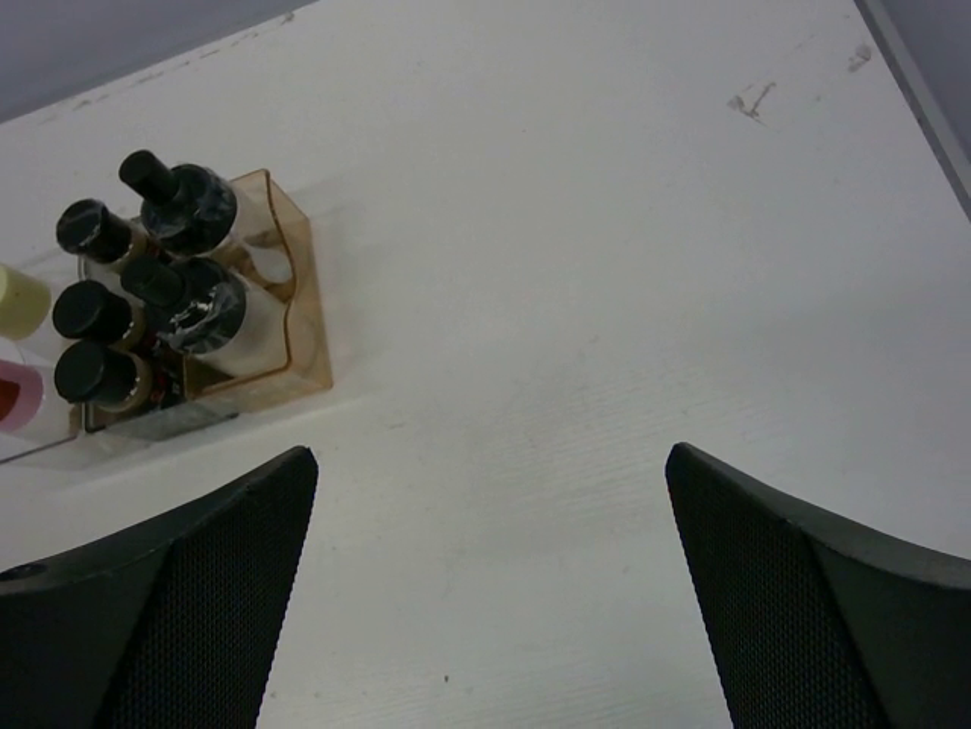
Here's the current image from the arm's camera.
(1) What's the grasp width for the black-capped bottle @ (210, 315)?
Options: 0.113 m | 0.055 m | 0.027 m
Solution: 0.055 m
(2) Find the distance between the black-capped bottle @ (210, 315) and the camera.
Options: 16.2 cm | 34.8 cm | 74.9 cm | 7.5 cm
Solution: 34.8 cm
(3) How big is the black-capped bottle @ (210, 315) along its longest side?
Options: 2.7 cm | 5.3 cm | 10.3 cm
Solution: 10.3 cm
